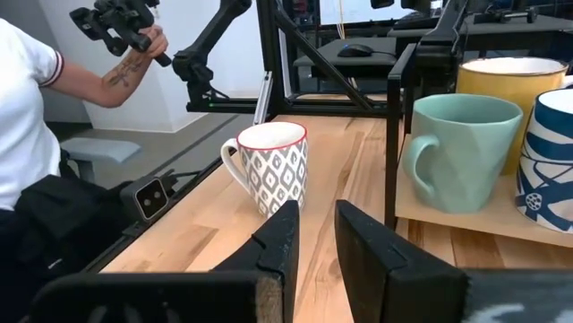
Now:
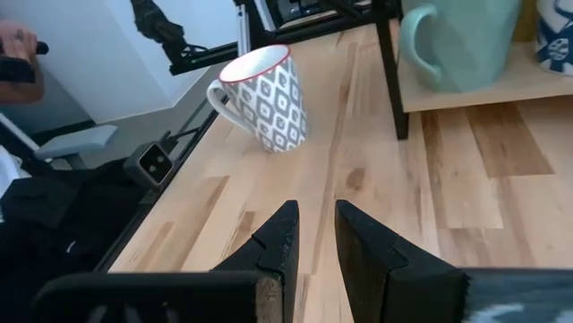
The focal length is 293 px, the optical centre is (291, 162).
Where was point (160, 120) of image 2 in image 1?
[158, 143]
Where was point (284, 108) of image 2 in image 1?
[288, 182]
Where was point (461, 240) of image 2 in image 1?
out of view
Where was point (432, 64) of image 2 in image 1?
[428, 183]
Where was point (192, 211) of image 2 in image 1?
[173, 256]
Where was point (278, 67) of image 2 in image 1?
[293, 147]
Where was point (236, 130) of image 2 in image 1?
[235, 185]
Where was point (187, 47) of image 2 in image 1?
[210, 90]
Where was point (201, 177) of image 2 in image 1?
[191, 222]
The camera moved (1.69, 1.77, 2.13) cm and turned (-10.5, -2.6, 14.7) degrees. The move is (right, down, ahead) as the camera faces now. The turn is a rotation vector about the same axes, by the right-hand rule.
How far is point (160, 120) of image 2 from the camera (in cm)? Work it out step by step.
Same point in image 1: (158, 143)
Lens distortion: small
Corrected for the turn = (158, 143) rotated by (10.5, 2.6, -14.7) degrees = (164, 123)
Parallax in x = 164 - 160 = 4 px, too small to triangulate
Estimated depth ≈ 276.1 cm
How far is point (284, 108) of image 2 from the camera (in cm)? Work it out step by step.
Same point in image 1: (288, 182)
Lens distortion: small
Corrected for the turn = (288, 182) rotated by (10.5, 2.6, -14.7) degrees = (300, 127)
Parallax in y = 127 - 108 = 19 px
Pixels from centre = 127 - 162 = -35 px
Depth = (focal length * move down - pixels from centre * move ahead) / parallax = (293 * 1.77 - (-35) * 2.13) / 19 = (518.61 - (-74.55)) / 19 = 593.16 / 19 = 31.2 cm
